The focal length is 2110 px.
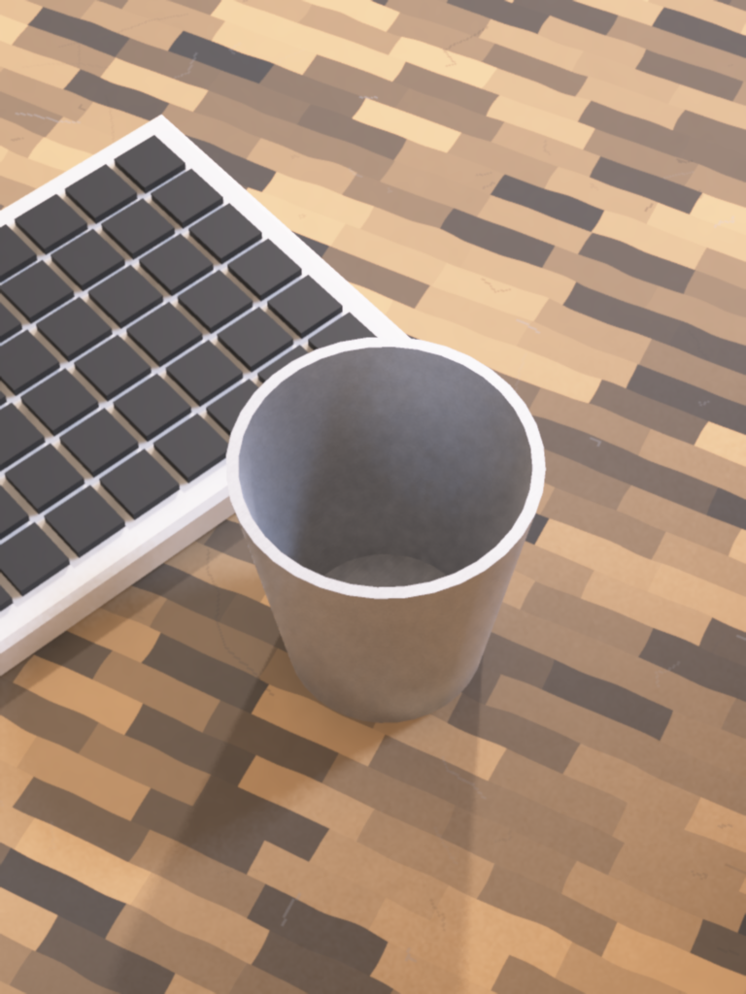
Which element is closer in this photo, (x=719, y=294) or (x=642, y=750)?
(x=642, y=750)

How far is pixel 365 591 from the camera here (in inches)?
19.32

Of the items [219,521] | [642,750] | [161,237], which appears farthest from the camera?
[161,237]

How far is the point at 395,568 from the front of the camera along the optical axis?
0.588 m

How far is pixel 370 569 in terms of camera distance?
58.8cm

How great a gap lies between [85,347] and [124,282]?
1.01 inches

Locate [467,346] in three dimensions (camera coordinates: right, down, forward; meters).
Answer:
(0.029, -0.046, 0.637)

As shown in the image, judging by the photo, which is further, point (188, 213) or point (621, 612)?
point (188, 213)

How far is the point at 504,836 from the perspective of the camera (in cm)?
54.6

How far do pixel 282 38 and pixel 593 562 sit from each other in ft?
0.753

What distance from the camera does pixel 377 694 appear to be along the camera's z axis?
546 millimetres

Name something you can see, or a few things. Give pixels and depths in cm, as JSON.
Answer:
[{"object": "cup", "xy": [385, 512], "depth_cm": 57.7}]

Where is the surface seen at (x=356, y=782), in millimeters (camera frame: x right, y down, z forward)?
(-4, 75, 555)

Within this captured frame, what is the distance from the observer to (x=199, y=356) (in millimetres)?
614

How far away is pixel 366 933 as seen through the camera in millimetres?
532

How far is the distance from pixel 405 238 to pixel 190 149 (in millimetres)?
73

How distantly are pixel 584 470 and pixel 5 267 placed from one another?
0.603 ft

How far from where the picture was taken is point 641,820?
1.800 feet
